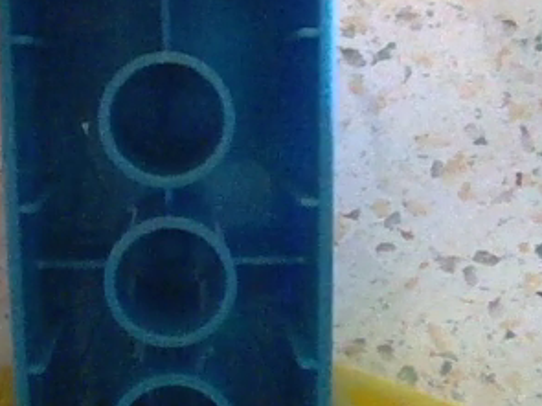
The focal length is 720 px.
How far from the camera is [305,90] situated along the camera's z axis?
2.82 inches

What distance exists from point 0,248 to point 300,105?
4.5 centimetres

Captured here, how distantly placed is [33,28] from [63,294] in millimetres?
31

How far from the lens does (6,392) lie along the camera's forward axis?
8.1 cm

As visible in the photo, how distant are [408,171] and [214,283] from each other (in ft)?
0.106

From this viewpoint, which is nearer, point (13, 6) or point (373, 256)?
point (13, 6)

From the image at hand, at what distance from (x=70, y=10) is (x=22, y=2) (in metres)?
0.012

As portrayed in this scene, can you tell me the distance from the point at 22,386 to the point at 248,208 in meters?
0.033

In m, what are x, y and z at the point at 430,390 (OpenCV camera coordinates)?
(0.021, 0.024, 0.101)

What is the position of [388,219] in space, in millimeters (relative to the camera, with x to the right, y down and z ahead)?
(15, 2, 97)

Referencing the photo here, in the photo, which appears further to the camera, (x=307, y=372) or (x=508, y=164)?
(x=508, y=164)

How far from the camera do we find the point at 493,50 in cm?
9.6

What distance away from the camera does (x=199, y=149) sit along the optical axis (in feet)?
0.250

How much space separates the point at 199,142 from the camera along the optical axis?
0.080 m

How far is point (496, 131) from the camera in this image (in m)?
0.097

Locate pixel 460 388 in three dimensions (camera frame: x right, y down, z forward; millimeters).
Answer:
(24, 24, 102)

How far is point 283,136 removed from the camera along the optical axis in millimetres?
83

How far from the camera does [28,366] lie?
0.070 meters

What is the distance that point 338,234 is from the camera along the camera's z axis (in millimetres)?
97

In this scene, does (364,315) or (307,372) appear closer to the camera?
(307,372)
